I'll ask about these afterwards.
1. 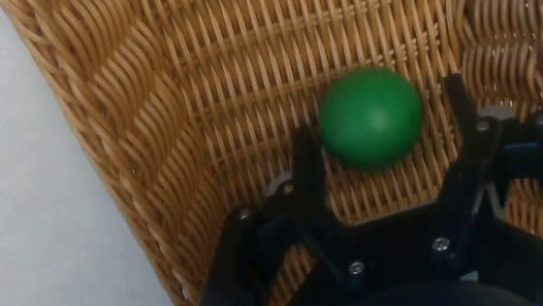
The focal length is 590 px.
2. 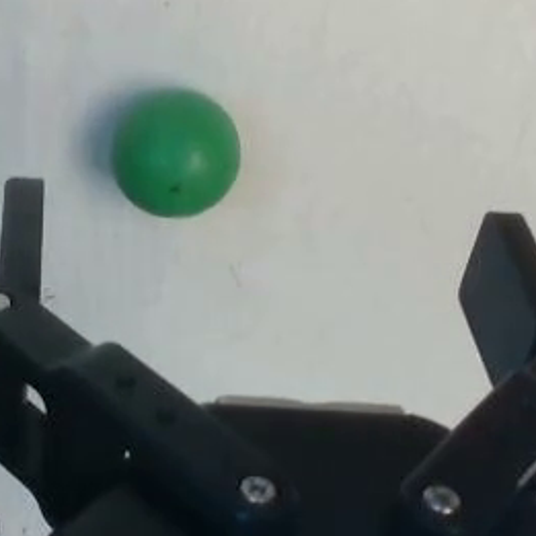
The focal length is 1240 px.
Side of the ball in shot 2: left.
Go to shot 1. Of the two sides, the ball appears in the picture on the right.
